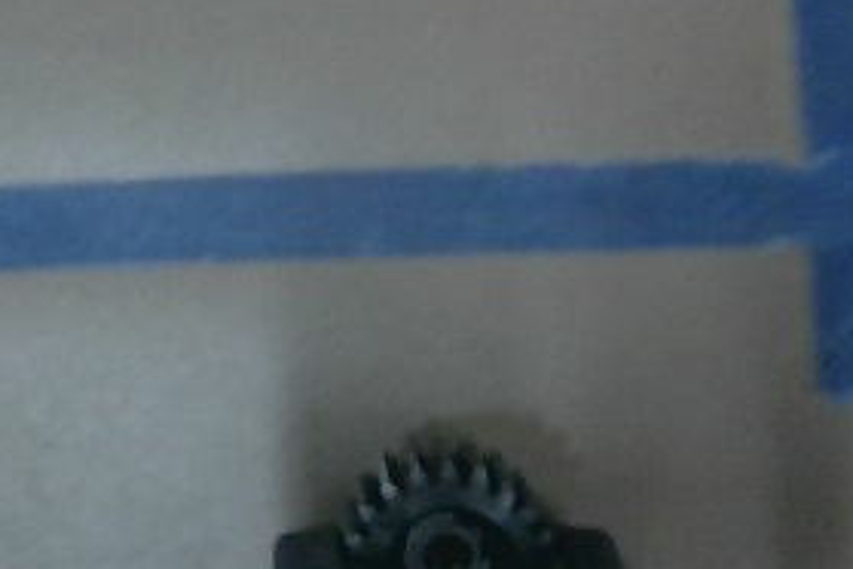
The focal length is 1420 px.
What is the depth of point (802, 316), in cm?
16.0
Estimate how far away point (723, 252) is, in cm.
16.0
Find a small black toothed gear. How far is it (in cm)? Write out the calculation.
Pixel: (447, 546)
Edges: (347, 556), (551, 556)
Size in the image = 551 - 347 = 204 px
Real size ≈ 2.2 cm
Distance from the camera = focal length · real size / size in the image = 1420 · 2.2 / 204 = 15.3 cm
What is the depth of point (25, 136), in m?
0.17
